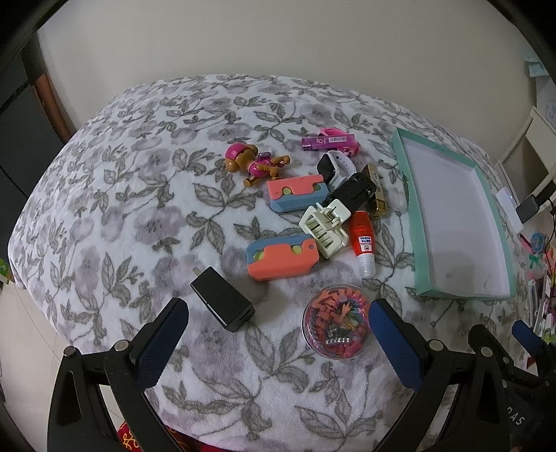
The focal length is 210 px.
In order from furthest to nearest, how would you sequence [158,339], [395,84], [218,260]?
[395,84] → [218,260] → [158,339]

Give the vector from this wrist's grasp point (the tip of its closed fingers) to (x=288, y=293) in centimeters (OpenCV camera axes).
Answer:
(1.2, 1.9, 7.7)

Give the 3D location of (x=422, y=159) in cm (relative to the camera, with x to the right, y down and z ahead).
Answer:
(26.8, -14.7, 30.8)

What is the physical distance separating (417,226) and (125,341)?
29.1 cm

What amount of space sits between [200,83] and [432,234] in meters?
0.619

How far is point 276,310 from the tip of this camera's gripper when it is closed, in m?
0.077

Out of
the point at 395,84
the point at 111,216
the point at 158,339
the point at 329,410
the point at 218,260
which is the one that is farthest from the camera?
the point at 395,84

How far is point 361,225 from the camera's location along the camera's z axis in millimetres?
222

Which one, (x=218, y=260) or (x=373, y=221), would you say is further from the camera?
(x=373, y=221)

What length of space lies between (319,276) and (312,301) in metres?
0.036

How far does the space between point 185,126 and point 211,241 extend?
0.255 meters

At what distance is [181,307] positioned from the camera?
0.341 feet

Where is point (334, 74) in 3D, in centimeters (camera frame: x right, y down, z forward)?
(14.5, -41.6, 41.0)

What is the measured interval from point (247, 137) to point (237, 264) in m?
0.209

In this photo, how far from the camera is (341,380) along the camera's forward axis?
6.58 inches

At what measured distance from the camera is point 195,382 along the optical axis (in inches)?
6.32

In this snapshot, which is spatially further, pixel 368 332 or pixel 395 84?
pixel 395 84

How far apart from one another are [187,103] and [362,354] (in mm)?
542

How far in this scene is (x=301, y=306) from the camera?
0.202m

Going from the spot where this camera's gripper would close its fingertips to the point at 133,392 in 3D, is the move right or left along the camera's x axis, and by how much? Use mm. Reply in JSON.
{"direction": "left", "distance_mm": 44}

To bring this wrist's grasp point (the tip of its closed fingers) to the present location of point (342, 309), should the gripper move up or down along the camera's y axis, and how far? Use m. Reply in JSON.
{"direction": "down", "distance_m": 0.027}

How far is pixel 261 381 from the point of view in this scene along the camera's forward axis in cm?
16.7

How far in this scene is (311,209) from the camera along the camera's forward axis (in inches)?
8.50

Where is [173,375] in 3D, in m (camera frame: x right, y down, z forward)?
(-0.103, 0.135, 0.162)

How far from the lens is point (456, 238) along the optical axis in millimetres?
238

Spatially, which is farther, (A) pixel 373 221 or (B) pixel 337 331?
(A) pixel 373 221

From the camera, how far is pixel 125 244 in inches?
8.82
